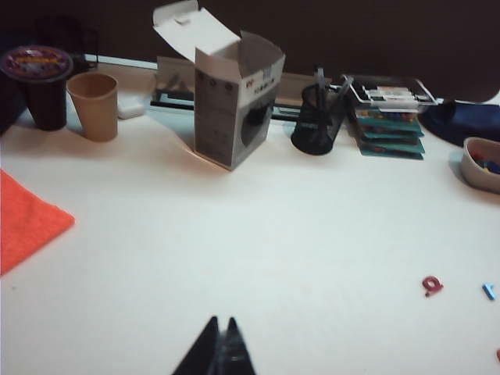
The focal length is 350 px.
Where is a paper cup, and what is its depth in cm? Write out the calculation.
Location: (94, 105)
Edge pixels: (92, 72), (92, 141)
Span in the image = 141 - 72 = 69 px
Real span ≈ 11.1 cm
Depth = focal length * real span / span in the image = 350 * 11.1 / 69 = 56.3 cm
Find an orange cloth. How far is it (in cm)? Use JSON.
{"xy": [27, 223], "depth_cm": 46.5}
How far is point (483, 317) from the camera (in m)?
0.475
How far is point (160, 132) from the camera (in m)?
0.647
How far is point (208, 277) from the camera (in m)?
0.457
